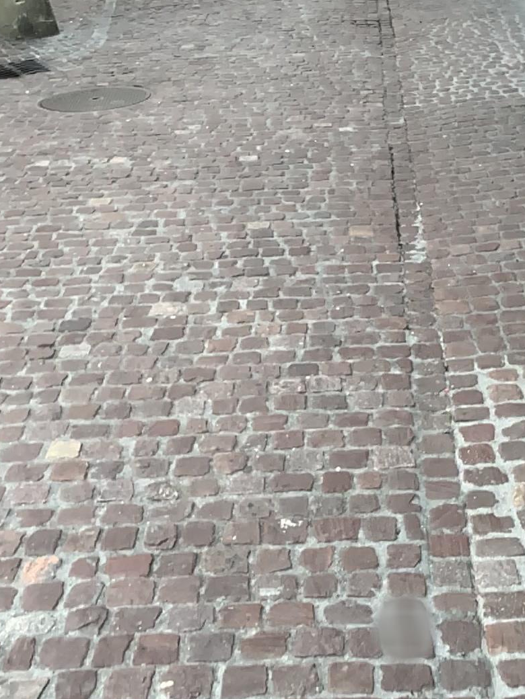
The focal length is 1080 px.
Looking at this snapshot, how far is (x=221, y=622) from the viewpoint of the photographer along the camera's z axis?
7.39 ft

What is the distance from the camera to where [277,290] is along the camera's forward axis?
12.8ft

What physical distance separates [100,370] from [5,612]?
1180mm

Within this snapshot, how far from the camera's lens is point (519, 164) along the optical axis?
491 centimetres

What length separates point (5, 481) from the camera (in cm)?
282

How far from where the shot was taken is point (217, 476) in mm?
2779

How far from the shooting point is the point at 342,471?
275 centimetres

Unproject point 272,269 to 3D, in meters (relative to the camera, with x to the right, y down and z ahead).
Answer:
(0.04, -0.30, 4.08)

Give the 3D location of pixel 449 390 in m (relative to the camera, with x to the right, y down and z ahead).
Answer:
(0.54, 0.12, 3.08)

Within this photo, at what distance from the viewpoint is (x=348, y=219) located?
4499 millimetres

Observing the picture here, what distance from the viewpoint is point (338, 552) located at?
2.45m

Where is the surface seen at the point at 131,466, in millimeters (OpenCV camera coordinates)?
(-343, 307, 2854)

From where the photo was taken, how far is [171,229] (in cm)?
455
